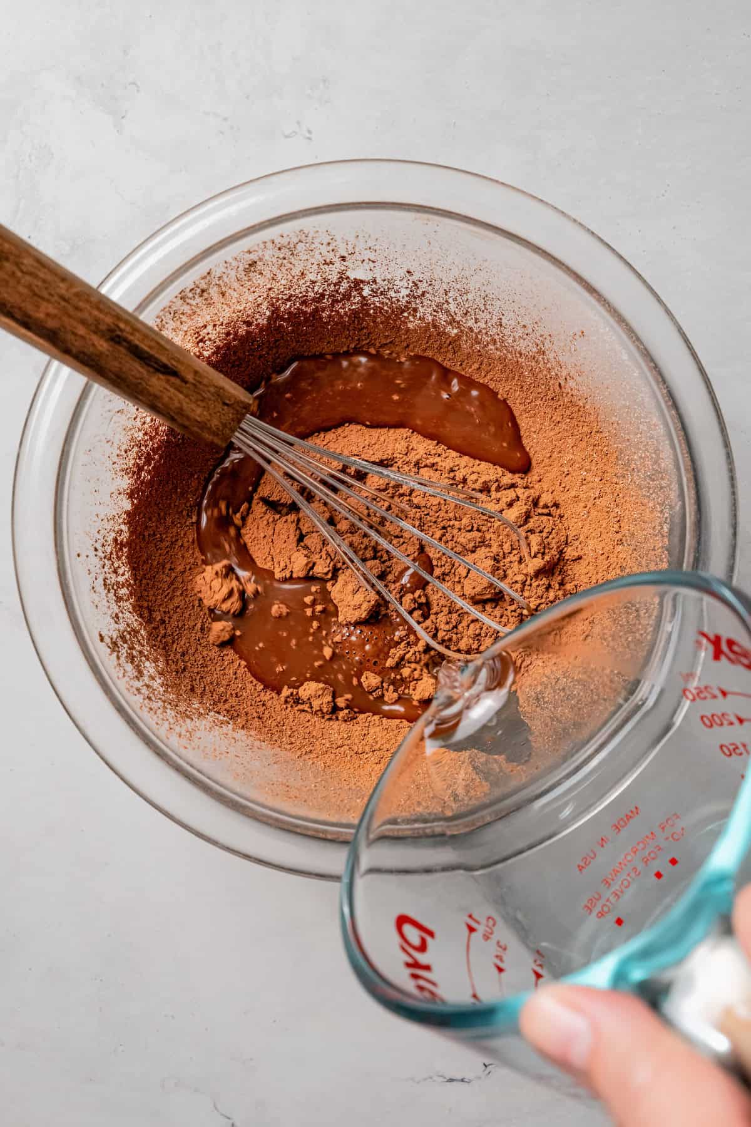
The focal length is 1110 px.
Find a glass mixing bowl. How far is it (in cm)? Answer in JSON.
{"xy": [446, 256], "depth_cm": 39.1}
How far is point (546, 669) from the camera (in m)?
0.35
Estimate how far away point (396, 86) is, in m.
0.42
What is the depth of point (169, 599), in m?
0.40
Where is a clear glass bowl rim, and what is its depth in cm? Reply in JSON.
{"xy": [255, 216], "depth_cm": 38.8}
